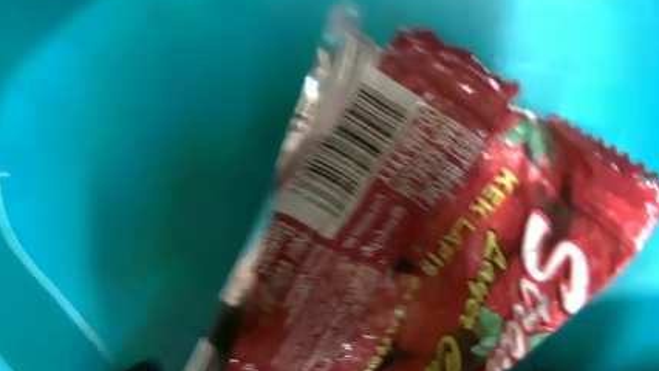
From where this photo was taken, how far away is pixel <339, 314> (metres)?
approximately 0.097 meters
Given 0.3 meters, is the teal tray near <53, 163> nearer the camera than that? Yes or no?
yes
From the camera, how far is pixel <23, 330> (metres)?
approximately 0.123 meters
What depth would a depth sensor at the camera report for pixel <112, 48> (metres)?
approximately 0.111 meters
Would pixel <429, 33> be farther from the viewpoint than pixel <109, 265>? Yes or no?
no
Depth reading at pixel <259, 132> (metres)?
approximately 0.110 meters
